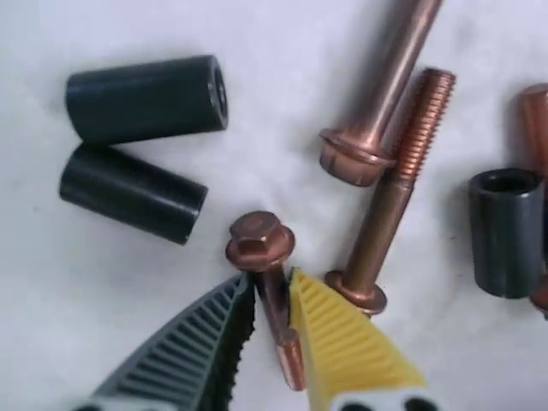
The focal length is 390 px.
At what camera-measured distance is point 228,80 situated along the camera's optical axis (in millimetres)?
102

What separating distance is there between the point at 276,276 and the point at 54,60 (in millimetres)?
84

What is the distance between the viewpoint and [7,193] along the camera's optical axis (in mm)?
117

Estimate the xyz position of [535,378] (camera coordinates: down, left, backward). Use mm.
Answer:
(68, -104, -153)

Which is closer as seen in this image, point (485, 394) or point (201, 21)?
point (201, 21)

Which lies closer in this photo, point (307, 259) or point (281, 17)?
point (281, 17)

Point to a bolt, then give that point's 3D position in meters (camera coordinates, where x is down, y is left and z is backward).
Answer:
(259, 241), at (0.010, 0.004, -0.106)

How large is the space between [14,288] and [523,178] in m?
0.17

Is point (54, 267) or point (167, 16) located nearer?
point (167, 16)

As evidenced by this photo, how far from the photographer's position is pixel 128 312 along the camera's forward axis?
14.0cm

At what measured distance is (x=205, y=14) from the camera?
0.311 ft

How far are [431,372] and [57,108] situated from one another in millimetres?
158

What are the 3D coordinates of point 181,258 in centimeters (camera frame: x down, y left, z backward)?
(1.7, 3.1, -12.9)

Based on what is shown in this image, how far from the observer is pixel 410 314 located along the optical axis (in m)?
0.14

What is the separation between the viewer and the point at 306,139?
110 millimetres

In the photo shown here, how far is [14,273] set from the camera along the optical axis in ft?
0.43

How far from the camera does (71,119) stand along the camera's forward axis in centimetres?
9.1
